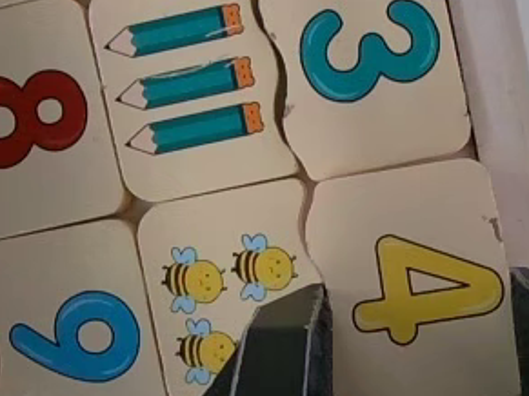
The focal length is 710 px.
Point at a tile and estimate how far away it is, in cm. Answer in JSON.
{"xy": [188, 60], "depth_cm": 11.0}
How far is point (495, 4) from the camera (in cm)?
10.8
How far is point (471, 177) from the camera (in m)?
0.101
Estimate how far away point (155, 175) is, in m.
0.112
